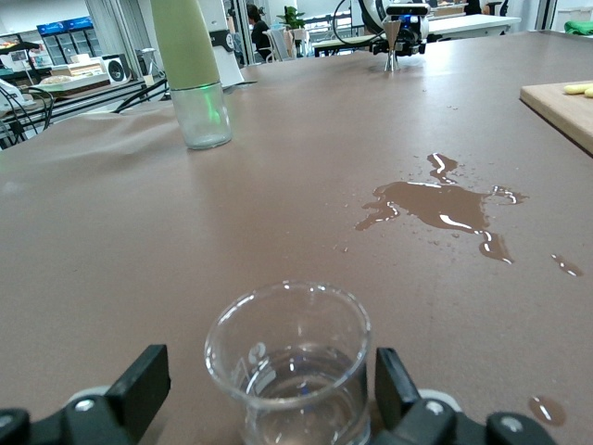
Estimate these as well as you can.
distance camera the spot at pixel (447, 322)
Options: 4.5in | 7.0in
7.0in
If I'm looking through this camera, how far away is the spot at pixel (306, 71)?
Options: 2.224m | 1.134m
1.134m
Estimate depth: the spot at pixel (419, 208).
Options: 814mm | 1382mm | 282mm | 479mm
282mm
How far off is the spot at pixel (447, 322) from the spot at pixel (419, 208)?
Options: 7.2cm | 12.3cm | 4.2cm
12.3cm
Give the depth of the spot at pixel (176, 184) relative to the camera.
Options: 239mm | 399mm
399mm
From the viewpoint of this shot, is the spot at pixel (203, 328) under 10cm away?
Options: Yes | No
No
